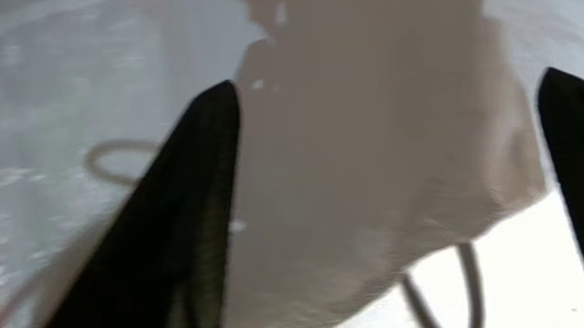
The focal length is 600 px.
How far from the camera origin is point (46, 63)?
0.41m

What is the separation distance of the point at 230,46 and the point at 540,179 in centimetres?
21.2

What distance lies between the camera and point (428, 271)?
1.240ft

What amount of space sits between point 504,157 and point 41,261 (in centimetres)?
31.8

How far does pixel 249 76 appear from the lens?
38.2cm

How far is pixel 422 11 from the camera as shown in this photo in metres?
0.35

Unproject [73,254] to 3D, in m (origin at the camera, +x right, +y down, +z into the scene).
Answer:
(-0.148, 0.061, 0.426)

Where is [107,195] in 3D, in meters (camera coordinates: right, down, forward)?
(-0.124, 0.021, 0.416)

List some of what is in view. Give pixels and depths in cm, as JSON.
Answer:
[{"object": "full trash bag", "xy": [391, 61], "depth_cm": 35.8}]

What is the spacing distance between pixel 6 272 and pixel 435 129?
31.2 centimetres

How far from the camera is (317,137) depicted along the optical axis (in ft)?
1.22

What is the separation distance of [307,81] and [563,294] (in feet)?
0.68

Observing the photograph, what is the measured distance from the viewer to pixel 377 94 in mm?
361

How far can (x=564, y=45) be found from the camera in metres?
0.34

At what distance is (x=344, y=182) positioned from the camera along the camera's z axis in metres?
0.37
